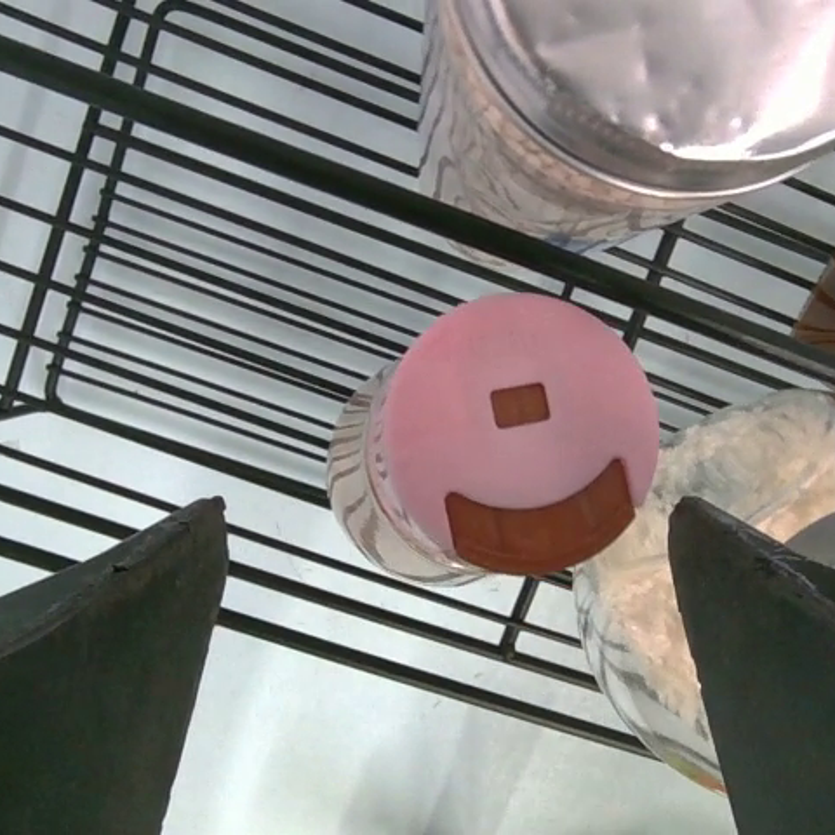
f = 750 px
The pink cap seen at x=519, y=418 sideways from the fingers: how far? -> With respect to the gripper tips, the lateral displacement of the pink cap seen at x=519, y=418 is 1.2 centimeters to the right.
